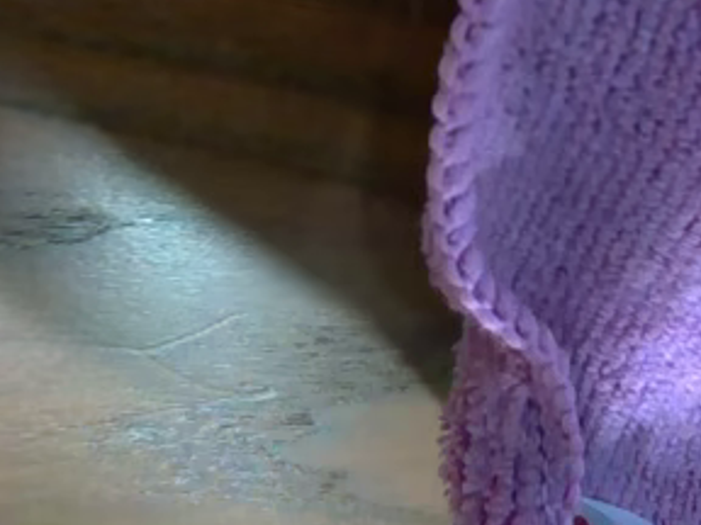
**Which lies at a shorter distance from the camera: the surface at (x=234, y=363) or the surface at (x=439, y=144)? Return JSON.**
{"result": "surface at (x=439, y=144)"}

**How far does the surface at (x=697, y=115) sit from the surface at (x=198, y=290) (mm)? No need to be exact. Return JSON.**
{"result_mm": 50}

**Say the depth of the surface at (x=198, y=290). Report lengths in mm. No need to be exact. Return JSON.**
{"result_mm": 80}

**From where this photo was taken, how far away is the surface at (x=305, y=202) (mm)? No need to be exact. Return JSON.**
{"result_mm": 74}

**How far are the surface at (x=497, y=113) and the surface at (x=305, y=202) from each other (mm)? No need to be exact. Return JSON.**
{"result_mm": 19}

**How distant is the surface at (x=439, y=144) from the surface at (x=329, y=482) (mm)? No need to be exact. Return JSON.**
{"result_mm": 59}

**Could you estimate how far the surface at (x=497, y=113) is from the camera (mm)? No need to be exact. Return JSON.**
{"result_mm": 67}

